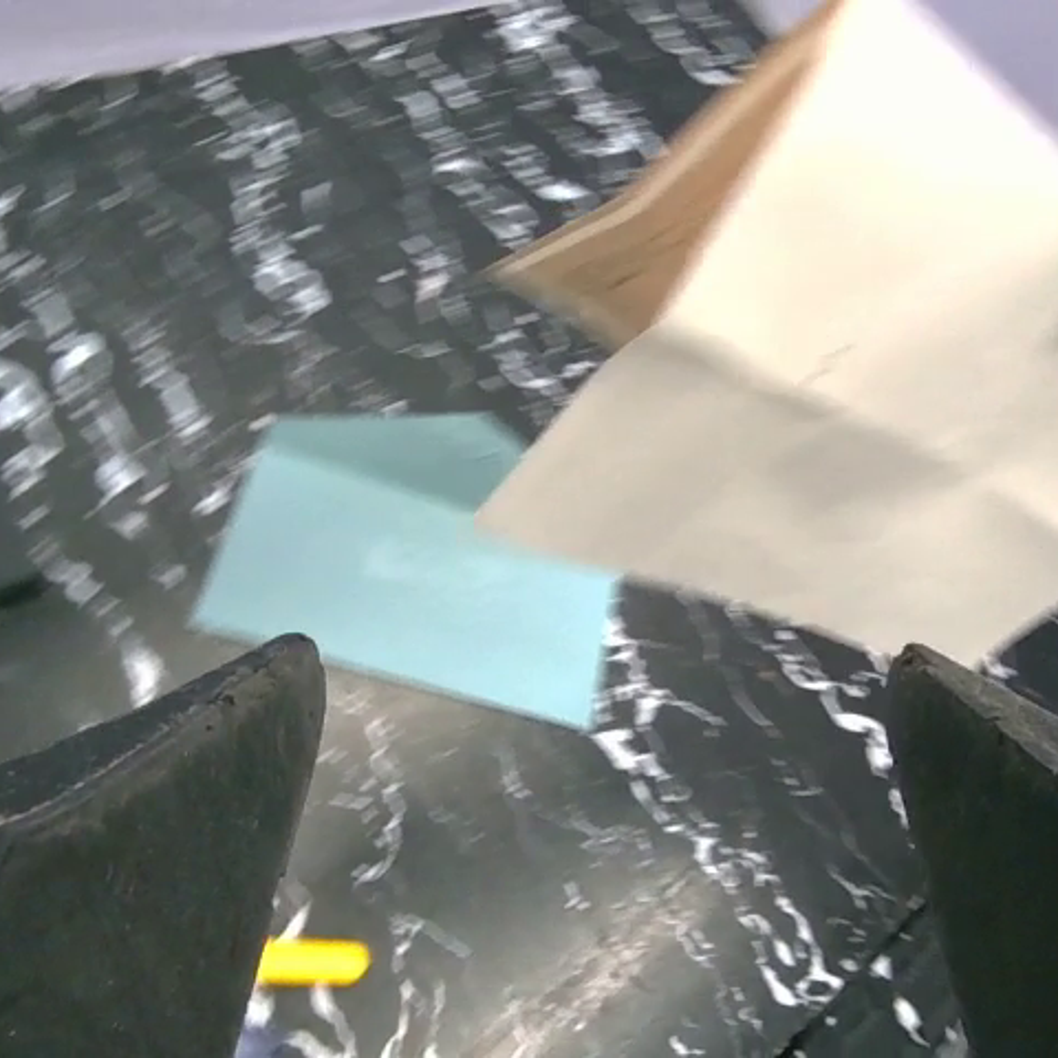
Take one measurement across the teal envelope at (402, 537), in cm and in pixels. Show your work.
True span ≈ 21.9 cm
Edges: (241, 495), (614, 594)
Span in the image = √((614 - 241)² + (594 - 495)²) = 386 px
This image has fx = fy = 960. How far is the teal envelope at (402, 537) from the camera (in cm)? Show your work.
Depth = focal length · true span / span in the image = 960 · 21.9 / 386 = 54.5 cm
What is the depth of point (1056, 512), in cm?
25.7
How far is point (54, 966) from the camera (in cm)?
7.8
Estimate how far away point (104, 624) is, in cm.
46.5
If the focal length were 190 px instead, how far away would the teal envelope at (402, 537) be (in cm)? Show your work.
Depth = focal length · true span / span in the image = 190 · 21.9 / 386 = 10.8 cm
